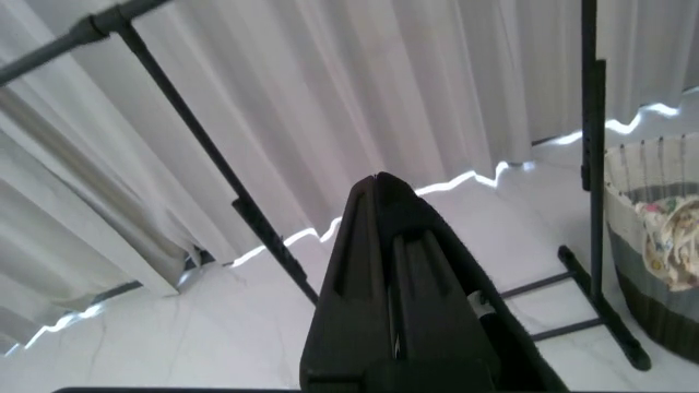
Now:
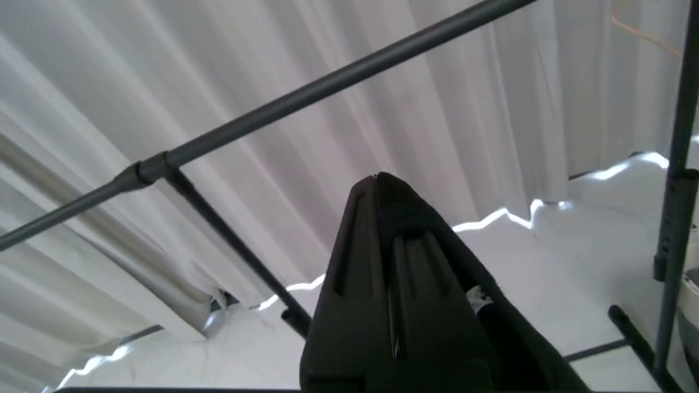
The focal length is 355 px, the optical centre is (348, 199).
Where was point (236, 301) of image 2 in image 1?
[211, 260]
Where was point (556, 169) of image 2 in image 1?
[519, 132]
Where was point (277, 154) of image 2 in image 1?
[253, 101]
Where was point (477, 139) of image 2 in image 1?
[444, 95]
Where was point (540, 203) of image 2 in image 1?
[505, 165]
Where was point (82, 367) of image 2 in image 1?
[54, 323]
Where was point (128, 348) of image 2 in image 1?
[101, 306]
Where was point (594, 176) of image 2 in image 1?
[557, 141]
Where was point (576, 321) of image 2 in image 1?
[528, 263]
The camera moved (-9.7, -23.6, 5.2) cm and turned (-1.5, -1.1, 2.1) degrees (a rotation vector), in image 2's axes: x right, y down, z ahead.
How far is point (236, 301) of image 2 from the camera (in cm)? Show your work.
Match in image 1: (211, 260)
Lens distortion: small
With the camera's turn undone = (211, 260) rotated by (1.5, 1.1, -2.1) degrees = (221, 255)
Disparity in y = 255 - 301 = -46 px
Pixels from centre = 255 - 199 = 56 px
Depth = (focal length × move down - pixels from centre × move ahead) / disparity = (355 × (-23.6) - 56 × 5.2) / (-46) = (-8378 - 291.2) / (-46) = -8669.2 / (-46) = 188.5 cm
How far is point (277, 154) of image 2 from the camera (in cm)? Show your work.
Match in image 1: (253, 101)
Lens distortion: small
With the camera's turn undone = (253, 101) rotated by (1.5, 1.1, -2.1) degrees = (256, 95)
Disparity in y = 95 - 154 = -59 px
Pixels from centre = 95 - 199 = -104 px
Depth = (focal length × move down - pixels from centre × move ahead) / disparity = (355 × (-23.6) - (-104) × 5.2) / (-59) = (-8378 - (-540.8)) / (-59) = -7837.2 / (-59) = 132.8 cm
